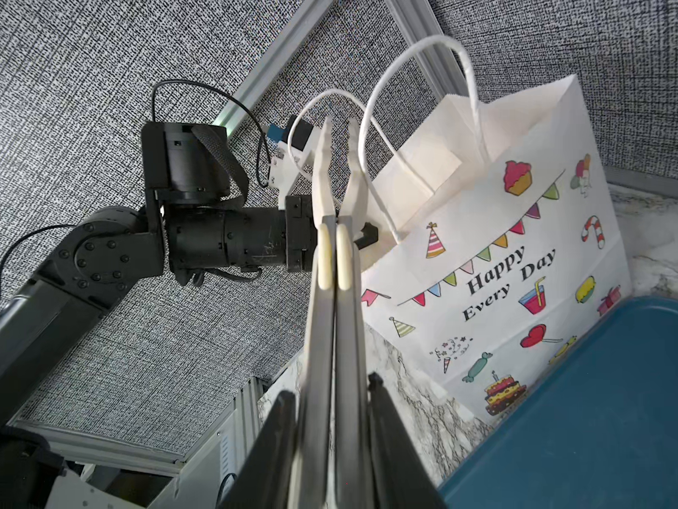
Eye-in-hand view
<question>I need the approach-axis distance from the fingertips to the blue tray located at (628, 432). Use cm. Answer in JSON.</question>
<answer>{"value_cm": 10.4}</answer>
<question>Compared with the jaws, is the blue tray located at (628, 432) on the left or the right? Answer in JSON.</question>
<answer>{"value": "right"}</answer>
